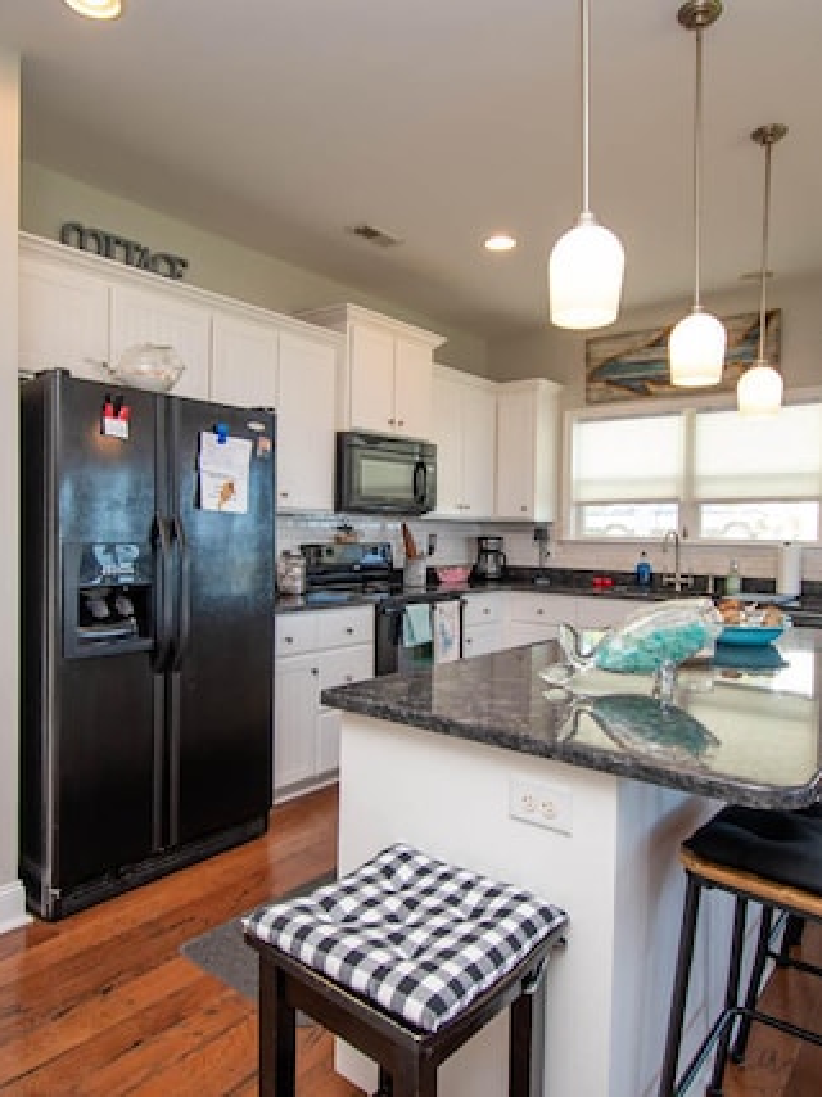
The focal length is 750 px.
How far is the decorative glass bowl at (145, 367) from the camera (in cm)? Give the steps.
Opposite edges: (108, 363), (182, 375)
Actual size ≈ 27.7 cm
Size in the image = √((182 - 108)² + (375 - 363)²) = 75 px
Depth = focal length · actual size / size in the image = 750 · 27.7 / 75 = 277.0 cm
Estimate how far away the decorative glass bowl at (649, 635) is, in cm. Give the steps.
Opposite edges: (564, 658), (720, 621)
Actual size ≈ 37.4 cm
Size in the image = √((720 - 564)² + (658 - 621)²) = 160 px
Depth = focal length · actual size / size in the image = 750 · 37.4 / 160 = 175.3 cm
